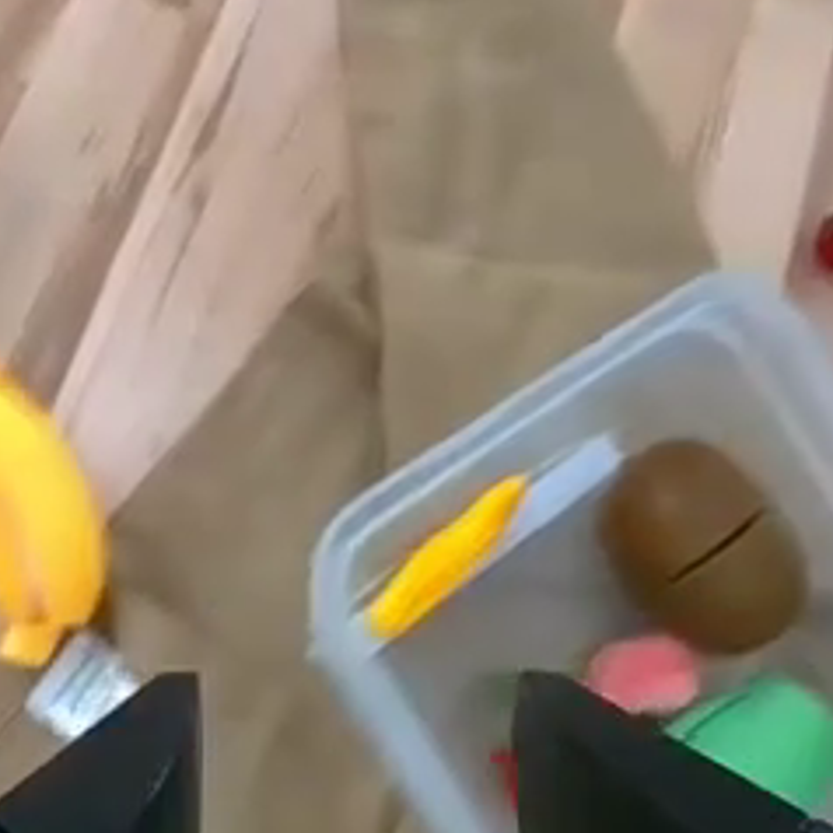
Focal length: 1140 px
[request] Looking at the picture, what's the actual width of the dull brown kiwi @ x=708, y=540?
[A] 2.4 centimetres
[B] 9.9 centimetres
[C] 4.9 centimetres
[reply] C
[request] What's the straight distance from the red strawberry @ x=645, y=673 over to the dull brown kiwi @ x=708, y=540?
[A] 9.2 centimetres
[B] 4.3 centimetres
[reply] B
